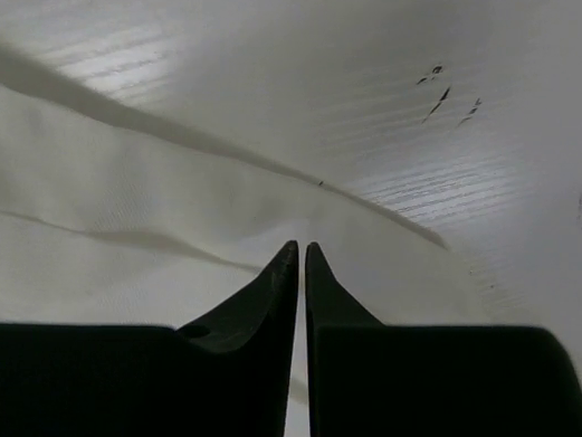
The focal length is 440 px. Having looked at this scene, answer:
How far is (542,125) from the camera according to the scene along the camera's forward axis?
170mm

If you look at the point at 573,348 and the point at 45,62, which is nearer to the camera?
the point at 45,62

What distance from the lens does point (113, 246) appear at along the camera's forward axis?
0.174m

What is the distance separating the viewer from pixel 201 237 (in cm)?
17.6

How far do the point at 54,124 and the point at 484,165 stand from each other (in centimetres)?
16.2

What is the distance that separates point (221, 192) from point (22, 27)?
0.082 meters

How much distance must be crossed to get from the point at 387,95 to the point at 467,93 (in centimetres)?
3.2

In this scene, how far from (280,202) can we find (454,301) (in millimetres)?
97

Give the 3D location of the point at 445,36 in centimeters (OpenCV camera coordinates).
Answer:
(5.6, -6.6, 15.2)

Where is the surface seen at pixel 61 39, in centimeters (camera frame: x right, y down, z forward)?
(-7.4, -5.8, 14.2)

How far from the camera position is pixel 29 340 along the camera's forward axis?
36 mm

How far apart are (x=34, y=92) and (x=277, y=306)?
116mm

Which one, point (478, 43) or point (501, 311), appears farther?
point (501, 311)

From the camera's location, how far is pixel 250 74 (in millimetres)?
152

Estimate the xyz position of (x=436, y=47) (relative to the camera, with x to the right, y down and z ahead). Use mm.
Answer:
(53, -62, 153)

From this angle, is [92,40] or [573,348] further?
[573,348]

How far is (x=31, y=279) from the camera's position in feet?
0.579

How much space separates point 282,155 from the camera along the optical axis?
16.5cm

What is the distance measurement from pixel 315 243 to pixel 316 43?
7.2cm

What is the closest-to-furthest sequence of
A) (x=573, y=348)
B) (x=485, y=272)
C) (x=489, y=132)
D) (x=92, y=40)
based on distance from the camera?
(x=92, y=40) → (x=489, y=132) → (x=485, y=272) → (x=573, y=348)

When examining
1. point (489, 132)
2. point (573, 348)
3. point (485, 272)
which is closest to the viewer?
point (489, 132)

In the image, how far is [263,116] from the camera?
0.519ft

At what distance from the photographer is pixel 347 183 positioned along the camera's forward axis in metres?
0.172
